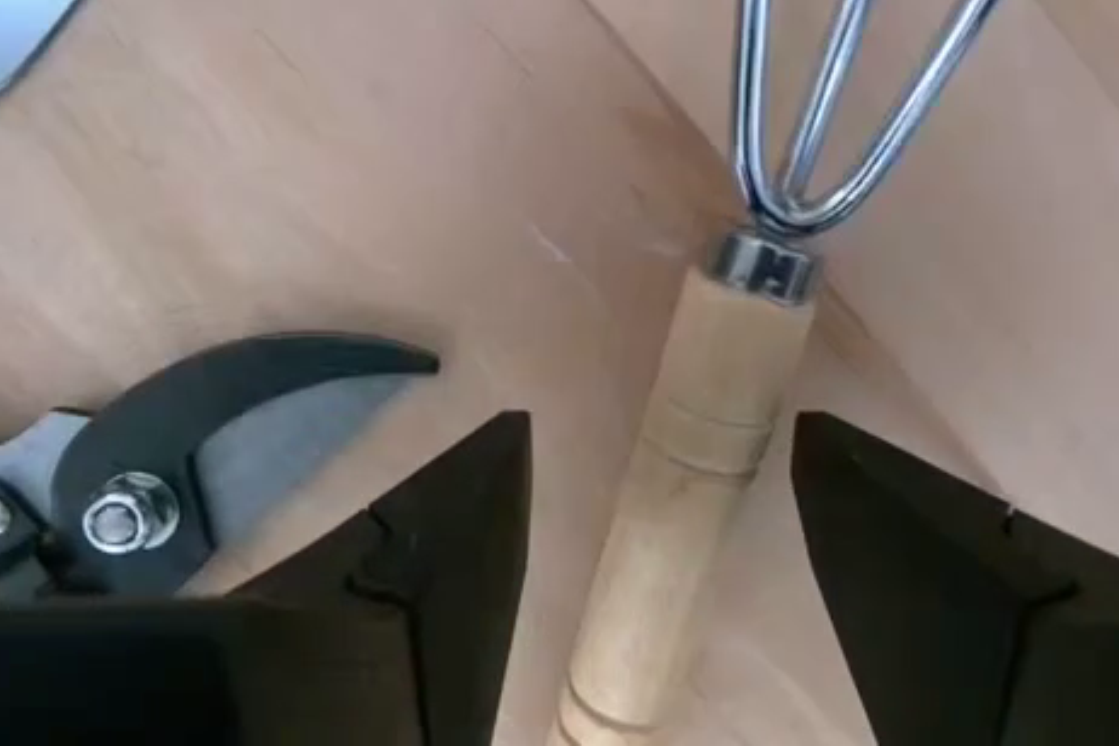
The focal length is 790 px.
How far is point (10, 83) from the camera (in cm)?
11.2
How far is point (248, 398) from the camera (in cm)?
11.6
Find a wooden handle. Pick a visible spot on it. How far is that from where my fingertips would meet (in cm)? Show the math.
Where the fingertips would meet: pixel (670, 454), depth: about 11.0 cm
Wooden handle: pixel (739, 335), depth: about 9.6 cm
Forward = object depth - fingertip depth = 9.6 - 11.0 = -1.4 cm
Right of the fingertips: about 0.7 cm
Down from the fingertips: about -1.7 cm
Straight-line distance = sqrt(forward^2 + right^2 + down^2) = sqrt((-1.4)^2 + 0.7^2 + (-1.7)^2) = 2.3 cm
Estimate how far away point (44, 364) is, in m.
0.121
